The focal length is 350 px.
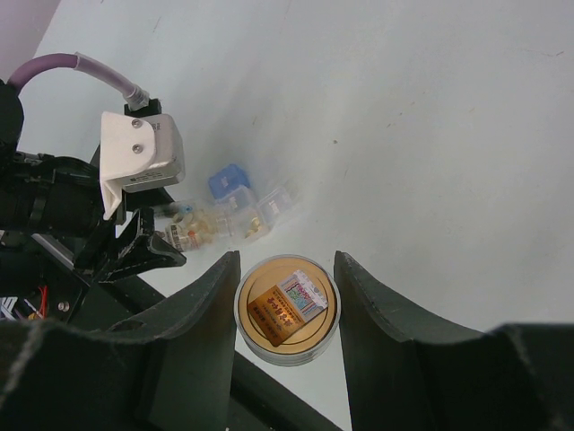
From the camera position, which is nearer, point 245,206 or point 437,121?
point 437,121

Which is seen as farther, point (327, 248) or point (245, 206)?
point (245, 206)

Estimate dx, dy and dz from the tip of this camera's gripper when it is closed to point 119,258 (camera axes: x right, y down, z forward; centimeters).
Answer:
(-13.7, 1.6, 13.3)

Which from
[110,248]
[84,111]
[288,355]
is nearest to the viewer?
[288,355]

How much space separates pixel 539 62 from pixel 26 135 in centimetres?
71.1

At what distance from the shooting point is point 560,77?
0.304 m

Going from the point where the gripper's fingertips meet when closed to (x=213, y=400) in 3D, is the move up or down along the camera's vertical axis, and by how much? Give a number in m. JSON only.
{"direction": "down", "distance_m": 0.032}

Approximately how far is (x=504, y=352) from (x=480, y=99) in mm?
350

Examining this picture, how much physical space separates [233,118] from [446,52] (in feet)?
0.793

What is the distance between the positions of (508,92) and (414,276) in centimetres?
18.9

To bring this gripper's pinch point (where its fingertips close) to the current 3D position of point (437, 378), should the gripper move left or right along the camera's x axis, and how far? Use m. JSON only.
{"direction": "right", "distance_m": 0.023}

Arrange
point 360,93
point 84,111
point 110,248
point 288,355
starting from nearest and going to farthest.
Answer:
point 288,355, point 110,248, point 360,93, point 84,111

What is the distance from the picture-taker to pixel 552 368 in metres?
0.032

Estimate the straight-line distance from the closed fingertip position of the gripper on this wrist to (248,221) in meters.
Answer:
0.246

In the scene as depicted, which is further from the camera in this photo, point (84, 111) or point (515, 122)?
point (84, 111)

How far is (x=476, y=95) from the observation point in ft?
1.073

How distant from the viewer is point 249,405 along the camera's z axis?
36.2 centimetres

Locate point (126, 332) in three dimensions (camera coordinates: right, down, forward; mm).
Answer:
(-31, 21, 65)

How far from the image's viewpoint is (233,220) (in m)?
0.394

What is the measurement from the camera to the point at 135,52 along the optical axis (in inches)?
20.06

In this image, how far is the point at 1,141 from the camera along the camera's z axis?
186mm

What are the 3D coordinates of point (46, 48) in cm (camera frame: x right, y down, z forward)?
(-41.7, -28.7, 59.0)

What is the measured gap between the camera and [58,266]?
49.3 cm

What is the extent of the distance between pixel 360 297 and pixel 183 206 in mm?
275

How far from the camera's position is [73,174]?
0.253 metres

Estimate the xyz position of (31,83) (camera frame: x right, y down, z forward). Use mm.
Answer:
(-441, -229, 590)

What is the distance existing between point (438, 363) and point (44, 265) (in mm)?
573
